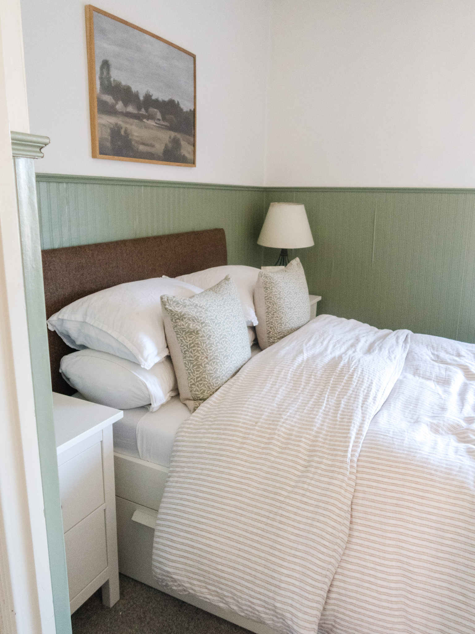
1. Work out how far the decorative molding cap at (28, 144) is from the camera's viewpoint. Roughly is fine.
1.3 m.
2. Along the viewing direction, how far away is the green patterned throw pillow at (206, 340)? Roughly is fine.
2.1 m.
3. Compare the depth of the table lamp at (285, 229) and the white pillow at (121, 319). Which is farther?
The table lamp.
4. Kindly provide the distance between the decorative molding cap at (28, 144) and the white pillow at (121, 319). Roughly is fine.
0.9 m.
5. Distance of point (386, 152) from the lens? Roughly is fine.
3.5 m.
